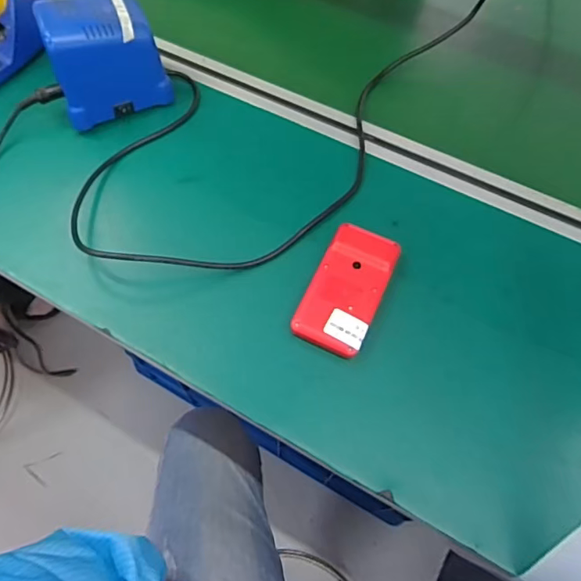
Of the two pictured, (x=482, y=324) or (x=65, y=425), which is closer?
(x=482, y=324)

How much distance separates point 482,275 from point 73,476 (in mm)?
975

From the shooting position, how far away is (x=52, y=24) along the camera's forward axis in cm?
46.4

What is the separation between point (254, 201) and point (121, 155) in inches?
6.04

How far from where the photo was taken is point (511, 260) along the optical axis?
0.49m

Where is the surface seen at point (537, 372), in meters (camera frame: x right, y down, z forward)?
(0.213, 0.070, 0.462)

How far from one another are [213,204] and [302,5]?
1.809 feet

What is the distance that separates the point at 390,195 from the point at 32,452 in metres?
0.99

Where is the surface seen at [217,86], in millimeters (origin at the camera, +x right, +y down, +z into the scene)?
(-84, -237, 579)

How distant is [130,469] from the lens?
109.8 centimetres

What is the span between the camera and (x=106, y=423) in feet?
3.68

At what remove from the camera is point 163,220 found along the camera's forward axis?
51.2 cm

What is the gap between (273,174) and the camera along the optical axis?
54.2 centimetres

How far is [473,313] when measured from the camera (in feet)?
1.57

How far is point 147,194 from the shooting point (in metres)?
0.52

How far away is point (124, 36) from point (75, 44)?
0.156ft

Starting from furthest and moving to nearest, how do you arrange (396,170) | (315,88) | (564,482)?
(315,88)
(396,170)
(564,482)

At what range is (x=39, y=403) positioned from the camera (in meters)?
1.13

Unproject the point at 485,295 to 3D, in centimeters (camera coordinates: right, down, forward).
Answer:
(17.8, 0.4, 48.3)

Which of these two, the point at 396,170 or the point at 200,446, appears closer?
the point at 396,170

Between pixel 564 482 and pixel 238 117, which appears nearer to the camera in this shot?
pixel 564 482

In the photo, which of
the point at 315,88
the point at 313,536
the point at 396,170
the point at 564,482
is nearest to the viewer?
the point at 564,482

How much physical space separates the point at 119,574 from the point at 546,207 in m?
0.52
